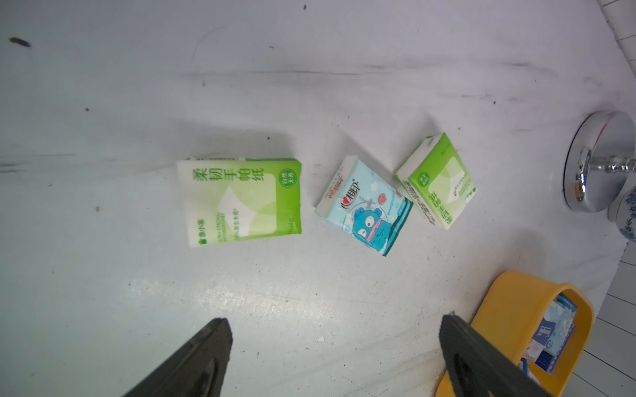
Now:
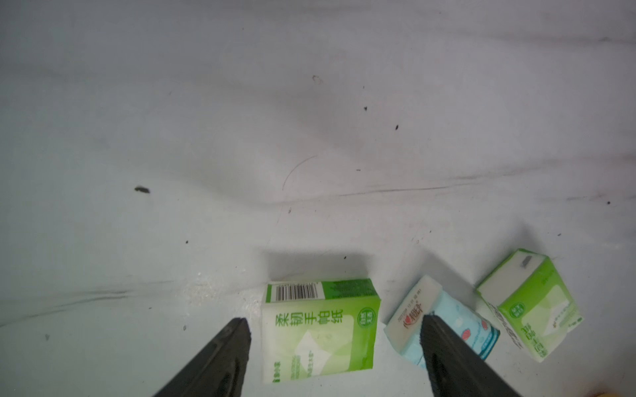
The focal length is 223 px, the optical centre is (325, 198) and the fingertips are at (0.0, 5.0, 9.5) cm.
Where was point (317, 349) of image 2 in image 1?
[241, 207]
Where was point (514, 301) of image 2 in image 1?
[420, 171]
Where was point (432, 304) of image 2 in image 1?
[350, 170]
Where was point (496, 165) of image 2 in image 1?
[400, 57]
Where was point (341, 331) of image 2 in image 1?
[263, 189]
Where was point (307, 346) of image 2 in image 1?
[230, 203]
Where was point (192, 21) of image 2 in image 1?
out of view
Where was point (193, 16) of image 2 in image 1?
out of view
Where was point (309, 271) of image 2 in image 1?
[232, 149]
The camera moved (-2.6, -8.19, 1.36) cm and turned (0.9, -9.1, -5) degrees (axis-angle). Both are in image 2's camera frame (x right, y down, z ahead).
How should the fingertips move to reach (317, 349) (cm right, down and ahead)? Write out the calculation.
In image 1: (241, 207)
Lens distortion: small
Corrected for the turn = (241, 207) rotated by (-0.9, 9.1, 5) degrees = (279, 205)
Shift in y = 205 - 349 = -144 px
Pixels from centre = 205 - 198 = 7 px
Depth = (focal length * move down - pixels from centre * move ahead) / shift = (223 * (-8.19) - 7 * 1.36) / (-144) = (-1826.37 - 9.52) / (-144) = -1835.89 / (-144) = 12.7 cm
Right of the camera ~ -0.5 cm
Down from the camera ~ 8.0 cm
From the fingertips = (right, down, depth) - fingertips = (-0.5, 8.0, 12.7) - (0.0, 5.0, 9.5) = (-0.5, 3.0, 3.2) cm
Would the fingertips close on that exact spot? no
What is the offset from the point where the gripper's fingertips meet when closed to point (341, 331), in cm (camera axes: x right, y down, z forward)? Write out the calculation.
In image 1: (263, 189)
Lens distortion: small
Corrected for the turn = (263, 189) rotated by (-0.9, 9.1, 5) degrees = (301, 189)
Shift in y = 189 - 331 = -142 px
Pixels from centre = 189 - 198 = -9 px
Depth = (focal length * move down - pixels from centre * move ahead) / shift = (223 * (-8.19) - (-9) * 1.36) / (-142) = (-1826.37 - (-12.24)) / (-142) = -1814.13 / (-142) = 12.8 cm
Right of the camera ~ 0.9 cm
Down from the camera ~ 7.2 cm
From the fingertips = (right, down, depth) - fingertips = (0.9, 7.2, 12.8) - (0.0, 5.0, 9.5) = (0.9, 2.2, 3.3) cm
Would the fingertips close on that exact spot? no
